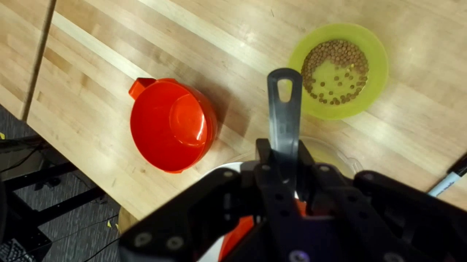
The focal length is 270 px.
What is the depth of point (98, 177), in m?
0.572
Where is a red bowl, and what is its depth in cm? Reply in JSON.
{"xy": [172, 119], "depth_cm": 47.8}
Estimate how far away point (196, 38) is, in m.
0.447
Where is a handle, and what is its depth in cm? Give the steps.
Position in the image: (284, 110)
Opposite edges: (269, 128), (299, 128)
Size in pixels = 299 − 269 = 30 px
Actual size ≈ 1.6 cm
Distance = focal length × actual size / size in pixels = 270 × 1.6 / 30 = 14.4 cm
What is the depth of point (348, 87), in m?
0.364
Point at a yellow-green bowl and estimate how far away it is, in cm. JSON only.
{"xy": [349, 32], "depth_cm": 33.2}
